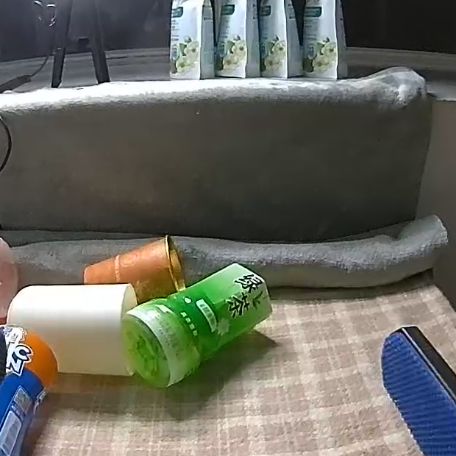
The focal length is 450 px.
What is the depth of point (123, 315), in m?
0.32
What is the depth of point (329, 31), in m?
0.57
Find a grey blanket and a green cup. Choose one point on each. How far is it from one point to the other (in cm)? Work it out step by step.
Grey blanket: at (386, 256), depth ~ 42.5 cm
Green cup: at (173, 332), depth ~ 31.0 cm
Difference across the image ~ 21.2 cm
Depth difference = 42.5 - 31.0 = 11.5 cm
Straight-line distance = sqrt(difference across the image**2 + depth difference**2) = sqrt(21.2**2 + 11.5**2) = 24.1 cm
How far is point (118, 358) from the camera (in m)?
0.32
